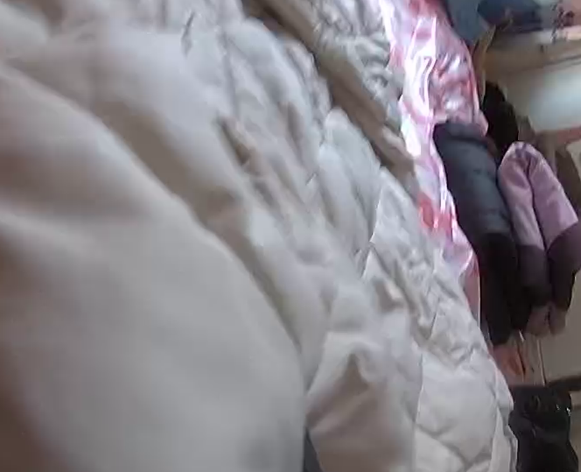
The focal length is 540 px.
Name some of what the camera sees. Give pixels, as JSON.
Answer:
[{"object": "cream quilted coat", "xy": [135, 162]}]

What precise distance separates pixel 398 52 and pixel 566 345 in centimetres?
116.4

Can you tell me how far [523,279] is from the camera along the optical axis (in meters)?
0.906

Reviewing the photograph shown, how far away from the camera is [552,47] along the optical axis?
65.90 inches

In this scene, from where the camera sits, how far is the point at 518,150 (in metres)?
0.981

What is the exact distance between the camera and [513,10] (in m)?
1.480

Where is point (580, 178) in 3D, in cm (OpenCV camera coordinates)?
(101.0, -22.7, 168.7)

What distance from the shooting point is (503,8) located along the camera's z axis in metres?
1.474

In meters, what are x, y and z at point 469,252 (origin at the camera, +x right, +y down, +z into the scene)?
(0.286, 0.021, 0.833)

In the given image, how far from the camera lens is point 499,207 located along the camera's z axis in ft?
3.081

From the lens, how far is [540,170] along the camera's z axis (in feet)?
3.149

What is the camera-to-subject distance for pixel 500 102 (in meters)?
1.591

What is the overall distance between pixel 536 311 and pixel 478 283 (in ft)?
0.769

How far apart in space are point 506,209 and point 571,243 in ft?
0.455

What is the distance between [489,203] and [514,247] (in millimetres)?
92
